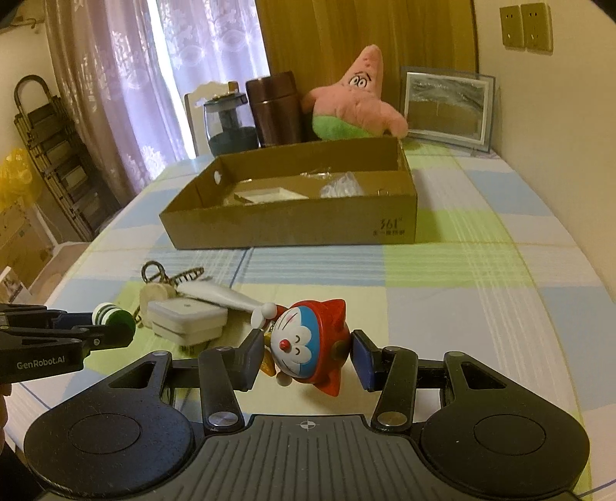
Question: If I'm looking through this camera, how far away is the spot at pixel (361, 345)?
Answer: 0.114 m

Question: Which one is deeper in the image, the spot at pixel (189, 239) or the spot at pixel (88, 161)?
Answer: the spot at pixel (88, 161)

Question: what is distance of the spot at pixel (90, 321) to the camera
Answer: 0.191 m

Question: The spot at pixel (428, 259): more than 0.2 m from the lens or not?
Answer: yes

Question: How far away does the spot at pixel (230, 142) sit from the point where this was shot?
Answer: 0.603 m

Question: Tell me how far it is between the spot at pixel (189, 239) and the spot at pixel (88, 161).
Answer: 2.178 m

Question: Give an estimate of the distance between the spot at pixel (230, 142) and the spot at pixel (90, 321).
Answer: 0.528 m

Question: Give the 3D distance separating the spot at pixel (363, 227) and the spot at pixel (428, 259).
Answer: 0.083 m

